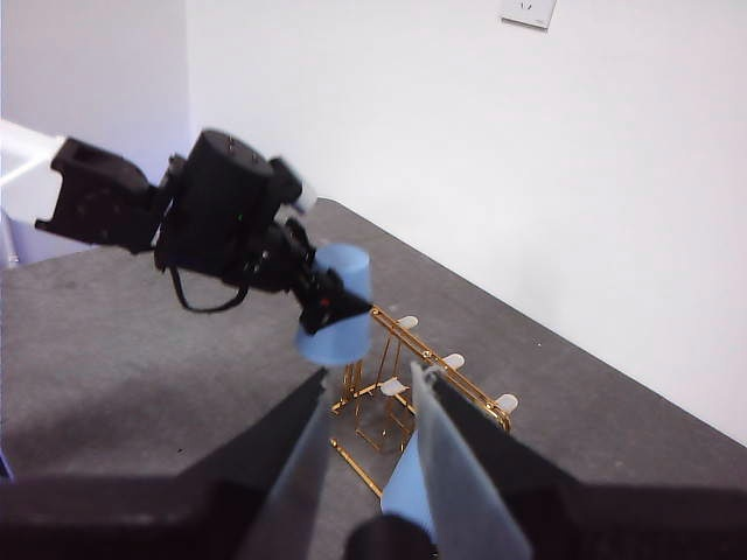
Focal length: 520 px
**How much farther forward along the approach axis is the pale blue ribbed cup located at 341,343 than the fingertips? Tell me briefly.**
32.2 centimetres ahead.

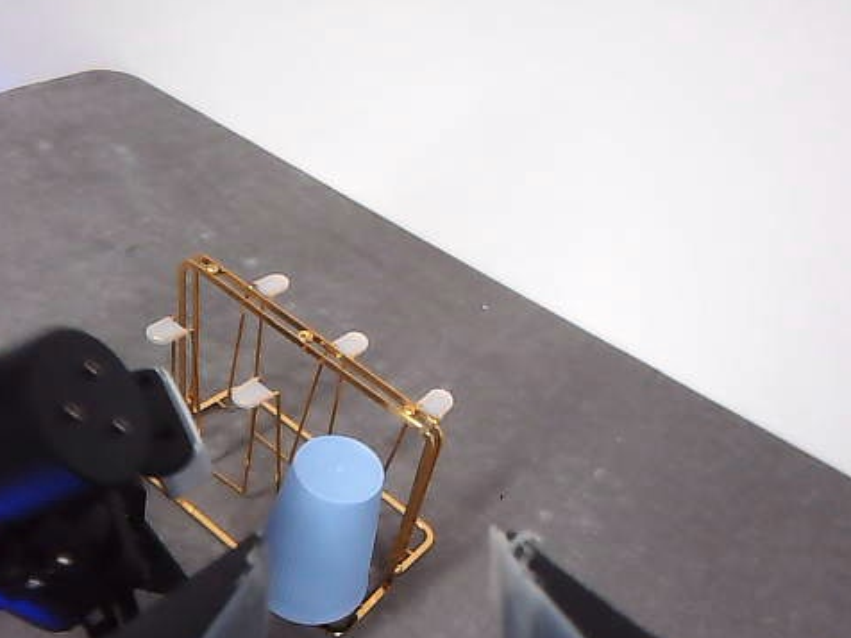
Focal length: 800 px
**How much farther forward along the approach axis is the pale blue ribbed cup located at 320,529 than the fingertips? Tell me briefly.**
30.0 centimetres ahead.

